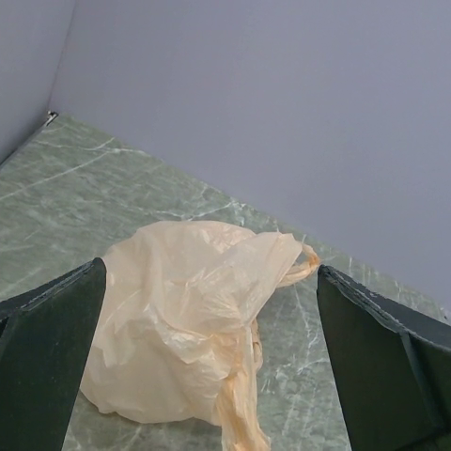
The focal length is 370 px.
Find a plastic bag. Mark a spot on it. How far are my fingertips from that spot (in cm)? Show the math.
Where the fingertips would meet: pixel (210, 271), depth ≈ 14.9 cm
Plastic bag: pixel (175, 356), depth ≈ 32.3 cm
Forward = object depth − fingertip depth = 32.3 − 14.9 = 17.4 cm
Right of the fingertips ≈ -3.8 cm
Down from the fingertips ≈ 9.6 cm
Distance = √(forward² + right² + down²) = √(17.4² + (-3.8)² + 9.6²) = 20.2 cm
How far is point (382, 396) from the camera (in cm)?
8.8
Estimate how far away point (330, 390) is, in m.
0.613
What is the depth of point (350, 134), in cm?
76.4
